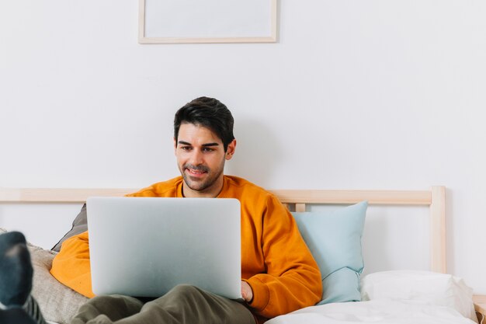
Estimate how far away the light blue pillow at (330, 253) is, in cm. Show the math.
Endpoints: (330, 207), (330, 303)
Physical size ~ 29.4 cm
Size in pixels = 303 - 207 = 96 px
Focal length ~ 570 px
Depth = focal length * physical size / size in pixels = 570 * 29.4 / 96 = 174.6 cm
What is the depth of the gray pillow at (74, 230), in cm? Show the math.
Endpoints: (86, 203), (52, 251)
Physical size ~ 17.8 cm
Size in pixels = sqrt((86 - 52)**2 + (251 - 203)**2) = 59 px
Depth = focal length * physical size / size in pixels = 570 * 17.8 / 59 = 172.0 cm
